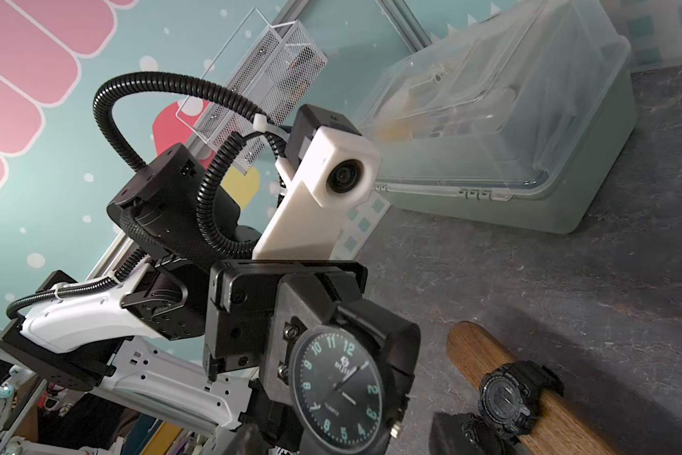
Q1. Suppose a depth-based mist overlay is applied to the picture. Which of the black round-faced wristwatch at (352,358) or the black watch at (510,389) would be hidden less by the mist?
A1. the black round-faced wristwatch

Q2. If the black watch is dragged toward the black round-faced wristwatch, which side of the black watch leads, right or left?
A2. left

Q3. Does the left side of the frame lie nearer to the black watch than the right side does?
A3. no

